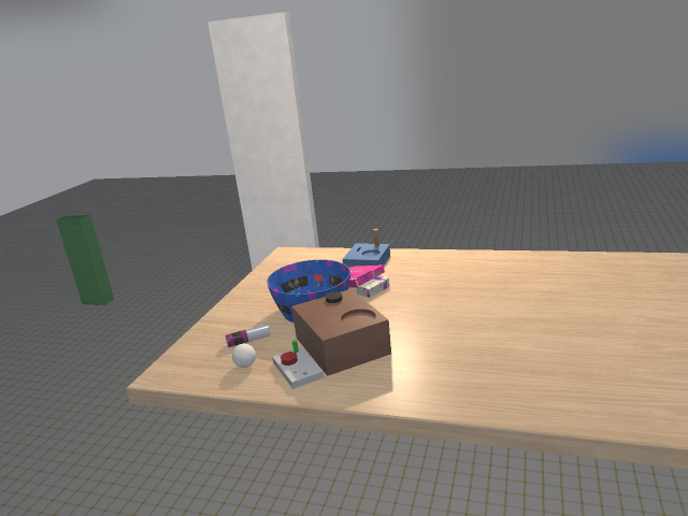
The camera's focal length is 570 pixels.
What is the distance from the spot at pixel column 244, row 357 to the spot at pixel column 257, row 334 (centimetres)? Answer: 9
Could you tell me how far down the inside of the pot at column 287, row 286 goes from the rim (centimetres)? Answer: 6
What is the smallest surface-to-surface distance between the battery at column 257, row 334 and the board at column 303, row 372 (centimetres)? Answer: 8
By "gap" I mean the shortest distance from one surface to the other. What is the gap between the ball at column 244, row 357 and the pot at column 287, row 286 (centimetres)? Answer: 11
